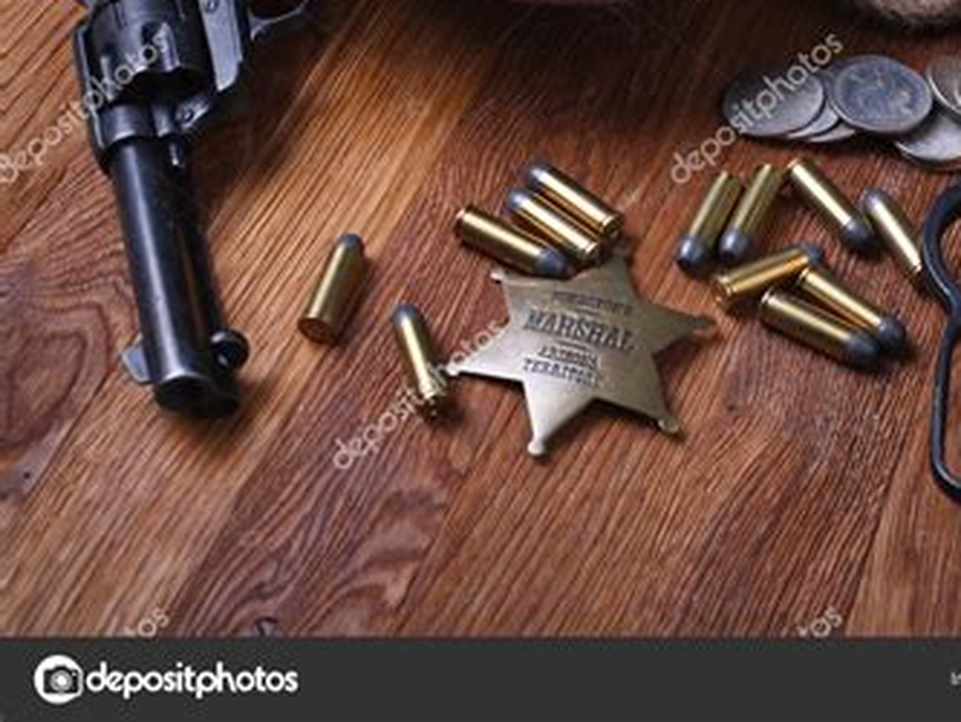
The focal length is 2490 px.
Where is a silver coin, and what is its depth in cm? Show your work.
Location: (881, 96)
Endpoints: (832, 82), (930, 111)
Size in pixels = √((930 − 832)² + (111 − 82)²) = 102 px
Physical size ≈ 3.8 cm
Depth = focal length × physical size / size in pixels = 2490 × 3.8 / 102 = 92.8 cm
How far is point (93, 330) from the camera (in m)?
0.86
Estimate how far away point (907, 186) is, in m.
0.92
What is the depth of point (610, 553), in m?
0.82
